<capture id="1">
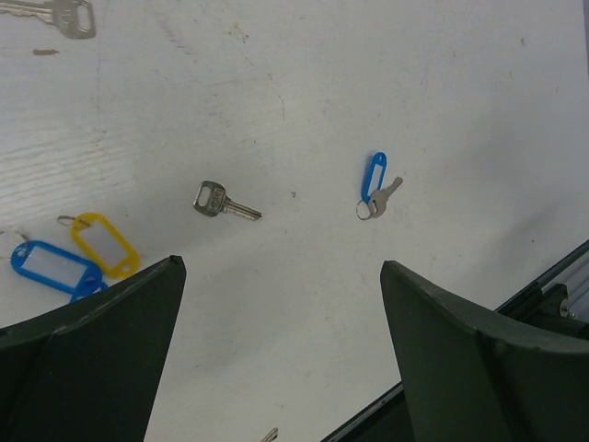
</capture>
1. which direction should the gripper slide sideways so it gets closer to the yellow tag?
left
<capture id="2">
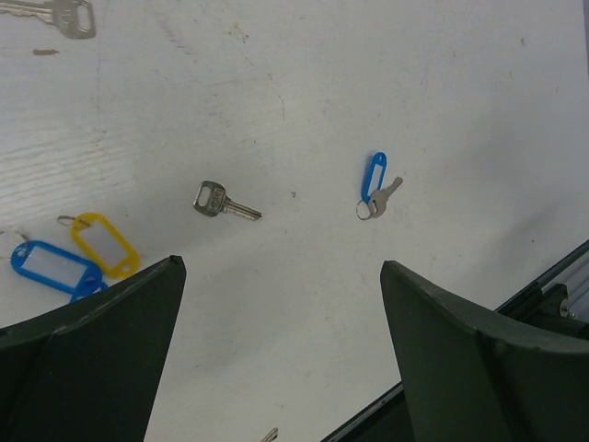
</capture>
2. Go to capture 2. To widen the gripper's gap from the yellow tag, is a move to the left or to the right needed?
right
